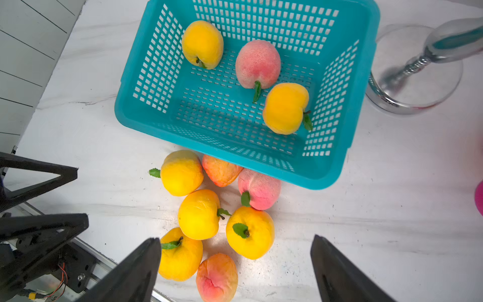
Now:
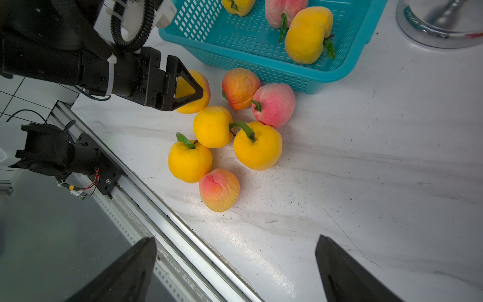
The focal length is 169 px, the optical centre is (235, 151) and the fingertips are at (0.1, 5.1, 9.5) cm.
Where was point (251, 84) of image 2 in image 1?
[235, 167]
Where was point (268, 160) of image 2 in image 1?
[264, 252]
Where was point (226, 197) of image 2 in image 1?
[228, 295]
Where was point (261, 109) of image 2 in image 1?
[252, 200]
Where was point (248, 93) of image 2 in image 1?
[233, 174]
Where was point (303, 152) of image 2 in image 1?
[291, 221]
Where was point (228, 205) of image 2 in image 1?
[231, 299]
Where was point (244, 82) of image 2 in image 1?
[228, 167]
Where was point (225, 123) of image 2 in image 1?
[214, 218]
